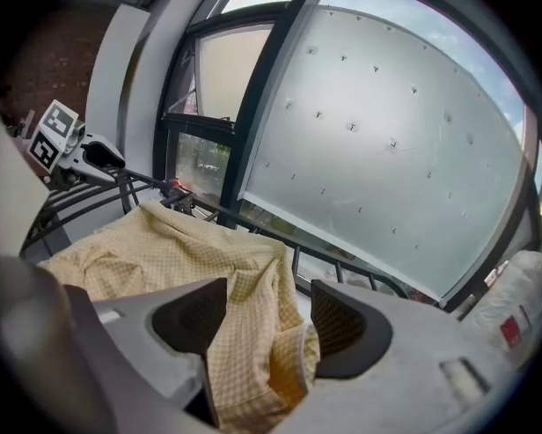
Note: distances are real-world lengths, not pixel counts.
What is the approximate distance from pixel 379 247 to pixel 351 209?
0.260 m

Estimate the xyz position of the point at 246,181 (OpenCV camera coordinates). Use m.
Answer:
(-0.131, -0.191, 0.699)

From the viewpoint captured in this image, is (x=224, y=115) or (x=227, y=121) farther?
(x=224, y=115)

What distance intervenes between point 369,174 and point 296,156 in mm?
326

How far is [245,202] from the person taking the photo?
0.775 m

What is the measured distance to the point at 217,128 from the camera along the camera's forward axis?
1.937ft

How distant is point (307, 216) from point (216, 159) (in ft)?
2.215

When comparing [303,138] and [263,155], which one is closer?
[303,138]

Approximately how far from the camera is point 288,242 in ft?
0.996

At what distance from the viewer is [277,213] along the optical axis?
28.08 inches

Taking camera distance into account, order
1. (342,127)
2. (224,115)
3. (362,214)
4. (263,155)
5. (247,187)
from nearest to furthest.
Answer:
(342,127) < (362,214) < (263,155) < (247,187) < (224,115)

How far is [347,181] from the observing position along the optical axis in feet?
1.723

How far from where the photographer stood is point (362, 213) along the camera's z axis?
21.38 inches

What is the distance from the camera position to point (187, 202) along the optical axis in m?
0.316

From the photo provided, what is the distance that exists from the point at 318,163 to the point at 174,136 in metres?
1.237

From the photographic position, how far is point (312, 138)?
1.696 feet

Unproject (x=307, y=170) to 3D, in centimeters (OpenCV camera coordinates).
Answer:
(16.7, -21.2, 57.7)

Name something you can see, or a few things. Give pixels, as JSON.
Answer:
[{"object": "cloth", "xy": [252, 327]}]
